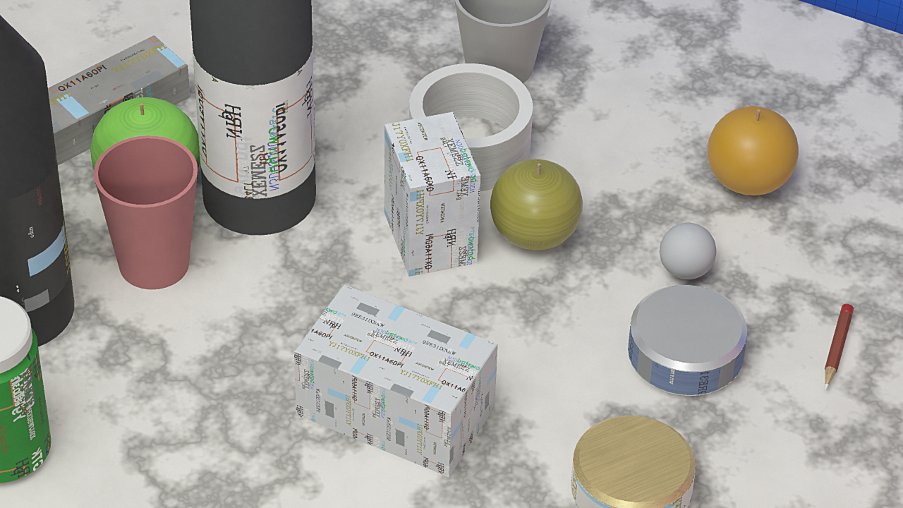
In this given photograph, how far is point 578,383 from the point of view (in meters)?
1.870

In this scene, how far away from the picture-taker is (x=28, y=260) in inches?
71.61

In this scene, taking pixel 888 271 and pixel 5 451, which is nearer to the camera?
pixel 5 451

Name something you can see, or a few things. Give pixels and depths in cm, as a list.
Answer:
- box [431,193]: 188.2 cm
- can [632,466]: 177.2 cm

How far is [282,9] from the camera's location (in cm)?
181.4

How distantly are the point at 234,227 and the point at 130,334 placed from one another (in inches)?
5.08

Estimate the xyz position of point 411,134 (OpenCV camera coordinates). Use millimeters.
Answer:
(-30, -89, 1911)

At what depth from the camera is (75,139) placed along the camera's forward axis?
2011 mm

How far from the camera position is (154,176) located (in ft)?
6.298

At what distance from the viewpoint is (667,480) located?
1764mm

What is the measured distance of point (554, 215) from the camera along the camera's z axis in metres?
1.920

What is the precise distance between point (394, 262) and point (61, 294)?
255 mm

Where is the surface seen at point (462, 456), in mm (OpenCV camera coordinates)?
(8, 144, 1820)

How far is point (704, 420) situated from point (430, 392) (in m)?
0.213

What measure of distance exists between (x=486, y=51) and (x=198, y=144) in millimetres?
250

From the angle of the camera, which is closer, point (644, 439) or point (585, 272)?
point (644, 439)

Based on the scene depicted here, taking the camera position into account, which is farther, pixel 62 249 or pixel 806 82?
pixel 806 82

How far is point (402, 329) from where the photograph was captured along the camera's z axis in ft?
5.936
